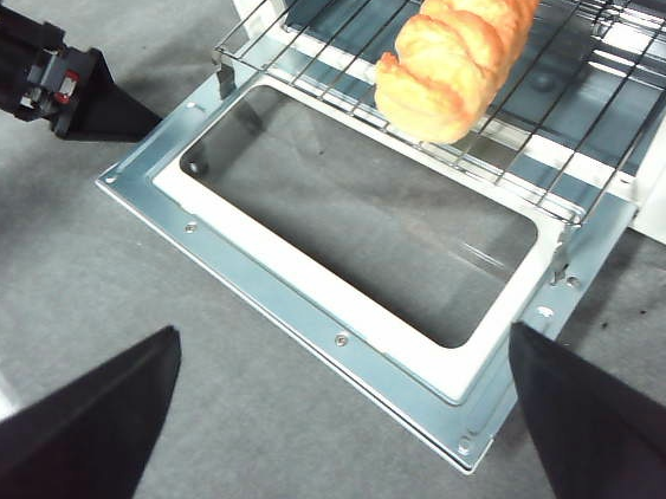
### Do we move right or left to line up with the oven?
Right

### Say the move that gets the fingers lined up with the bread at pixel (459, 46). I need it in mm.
Right: 56 mm, up: 54 mm

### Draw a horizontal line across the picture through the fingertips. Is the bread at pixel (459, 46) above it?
Yes

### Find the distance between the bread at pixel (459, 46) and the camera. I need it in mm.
265 mm

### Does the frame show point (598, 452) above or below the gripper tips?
Below

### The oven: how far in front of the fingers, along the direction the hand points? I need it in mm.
204 mm

